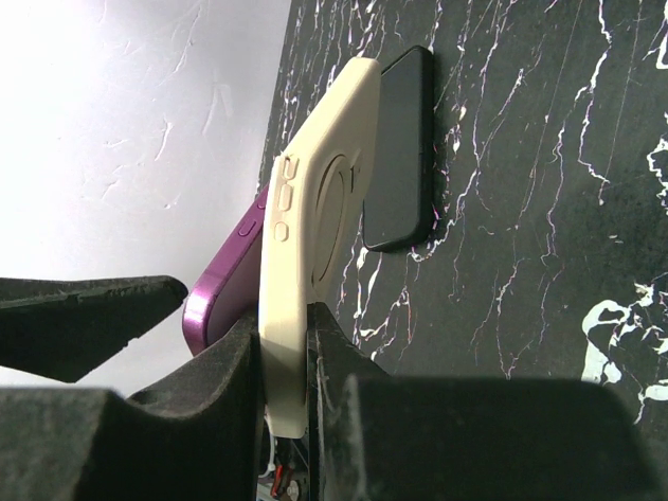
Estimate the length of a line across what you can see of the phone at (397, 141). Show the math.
Physical size ≈ 15.3 cm
Endpoints: (397, 59), (398, 249)
Apparent size = sqrt((398 - 397)^2 + (249 - 59)^2) = 190 px
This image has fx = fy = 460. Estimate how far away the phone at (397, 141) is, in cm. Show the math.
Depth = focal length * physical size / apparent size = 460 * 15.3 / 190 = 37.0 cm
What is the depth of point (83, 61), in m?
0.615
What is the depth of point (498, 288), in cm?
25.9
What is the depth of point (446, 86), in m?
0.322
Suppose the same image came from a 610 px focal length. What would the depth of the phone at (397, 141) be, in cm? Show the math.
Depth = focal length * physical size / apparent size = 610 * 15.3 / 190 = 49.1 cm
